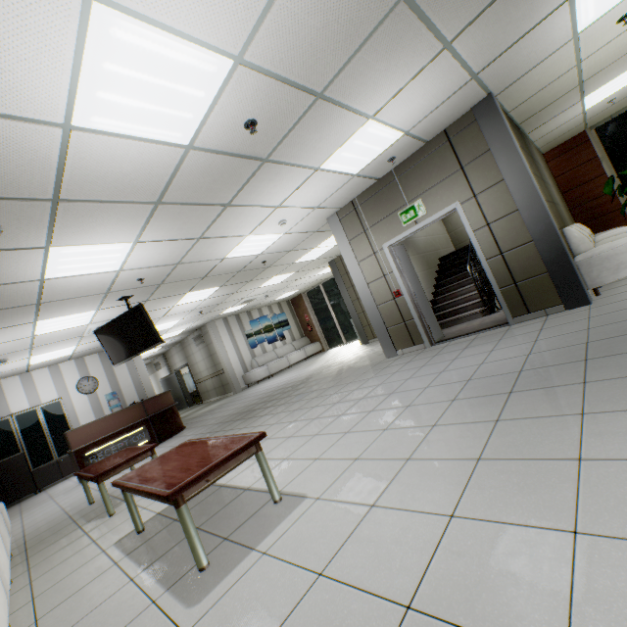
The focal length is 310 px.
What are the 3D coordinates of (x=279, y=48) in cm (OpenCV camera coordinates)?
(-27, -211, 249)

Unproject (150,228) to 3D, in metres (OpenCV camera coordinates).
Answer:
(-2.24, -1.17, 4.31)

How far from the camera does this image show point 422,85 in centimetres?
370

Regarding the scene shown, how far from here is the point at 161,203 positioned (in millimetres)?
3871

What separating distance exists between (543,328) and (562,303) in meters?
0.79

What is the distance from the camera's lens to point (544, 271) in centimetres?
458

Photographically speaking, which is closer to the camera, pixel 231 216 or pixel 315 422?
pixel 315 422

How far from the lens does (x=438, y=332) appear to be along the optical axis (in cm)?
630

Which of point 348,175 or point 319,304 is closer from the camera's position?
point 348,175

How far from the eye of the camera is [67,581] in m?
2.59

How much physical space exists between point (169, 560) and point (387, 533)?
5.45 feet

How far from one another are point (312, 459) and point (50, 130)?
347 centimetres

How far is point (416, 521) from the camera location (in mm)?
1618

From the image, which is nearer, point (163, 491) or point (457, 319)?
point (163, 491)

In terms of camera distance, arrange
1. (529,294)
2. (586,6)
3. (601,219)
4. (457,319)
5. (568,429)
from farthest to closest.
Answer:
(601,219), (457,319), (529,294), (586,6), (568,429)

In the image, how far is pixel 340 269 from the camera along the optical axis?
11250mm

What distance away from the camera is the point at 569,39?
13.1 ft

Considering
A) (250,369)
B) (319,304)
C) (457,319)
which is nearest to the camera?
(457,319)

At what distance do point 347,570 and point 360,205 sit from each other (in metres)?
5.91

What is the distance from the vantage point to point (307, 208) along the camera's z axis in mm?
5848

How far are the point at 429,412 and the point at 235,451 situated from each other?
1.77m

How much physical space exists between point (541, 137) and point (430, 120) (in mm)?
4924

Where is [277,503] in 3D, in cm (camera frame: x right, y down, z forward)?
(-28, 146, 242)
